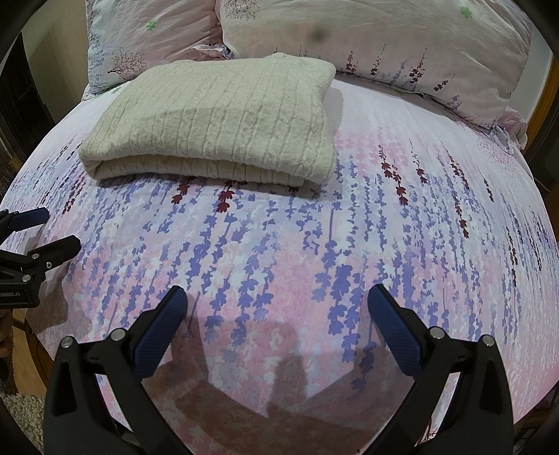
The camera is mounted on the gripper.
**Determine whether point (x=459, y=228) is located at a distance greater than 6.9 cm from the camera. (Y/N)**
Y.

